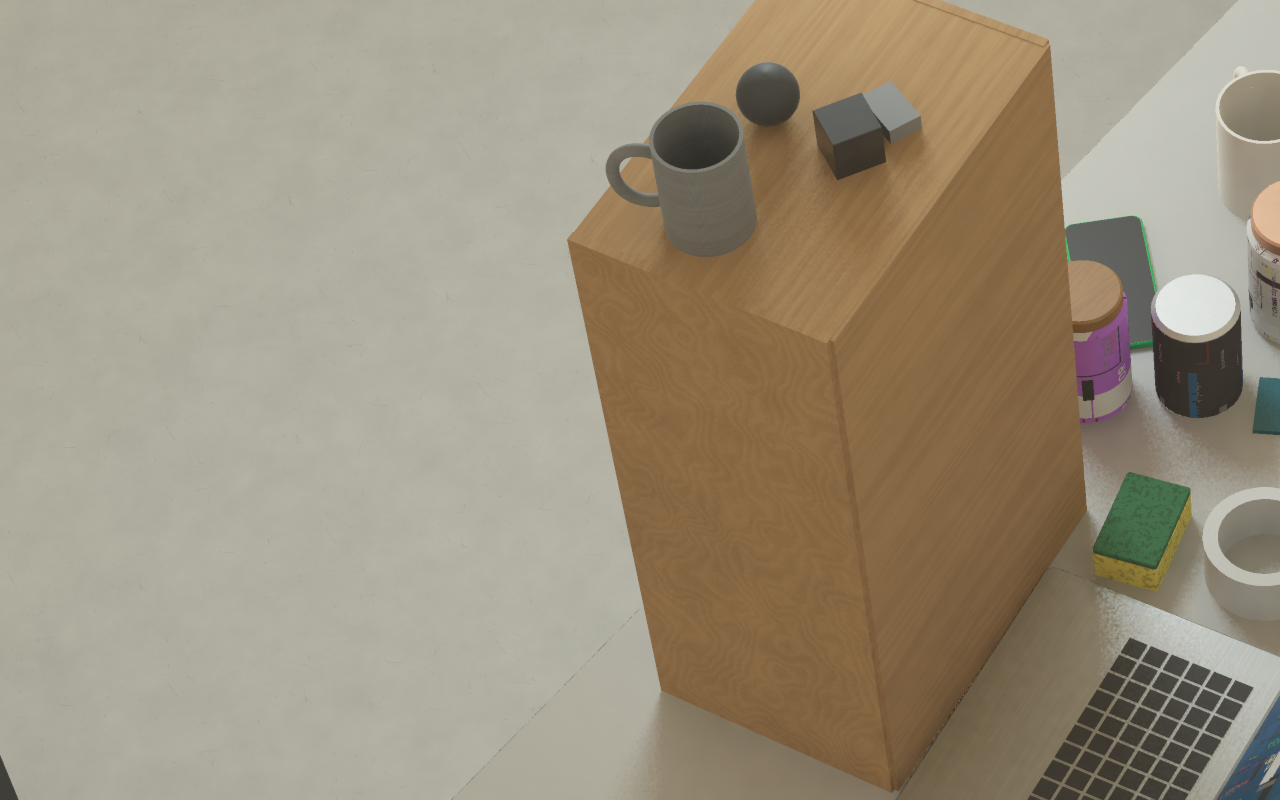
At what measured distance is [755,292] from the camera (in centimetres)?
327.0

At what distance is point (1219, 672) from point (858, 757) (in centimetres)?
30.1

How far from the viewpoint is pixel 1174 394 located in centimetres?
385.2

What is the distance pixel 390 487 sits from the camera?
5.065m

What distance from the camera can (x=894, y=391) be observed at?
3.364 meters

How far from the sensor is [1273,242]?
12.506 ft

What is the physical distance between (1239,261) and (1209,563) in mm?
359

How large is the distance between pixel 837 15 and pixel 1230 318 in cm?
54.5

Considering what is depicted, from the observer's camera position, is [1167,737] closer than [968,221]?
No

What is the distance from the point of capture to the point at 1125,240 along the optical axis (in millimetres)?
3993

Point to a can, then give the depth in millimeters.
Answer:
(1197, 346), 3792 millimeters

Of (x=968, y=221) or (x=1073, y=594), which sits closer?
(x=968, y=221)

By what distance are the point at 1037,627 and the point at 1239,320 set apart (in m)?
0.312

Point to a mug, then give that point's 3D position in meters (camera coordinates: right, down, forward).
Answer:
[695, 178], at (0.039, -0.156, 3.230)

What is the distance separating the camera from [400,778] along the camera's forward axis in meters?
4.819

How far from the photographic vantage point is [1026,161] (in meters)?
3.427

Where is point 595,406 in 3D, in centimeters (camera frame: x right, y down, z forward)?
(-4.9, 0.7, 510.1)

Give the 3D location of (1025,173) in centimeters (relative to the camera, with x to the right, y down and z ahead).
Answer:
(28.9, -17.0, 343.4)

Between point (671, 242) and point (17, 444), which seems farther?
point (17, 444)
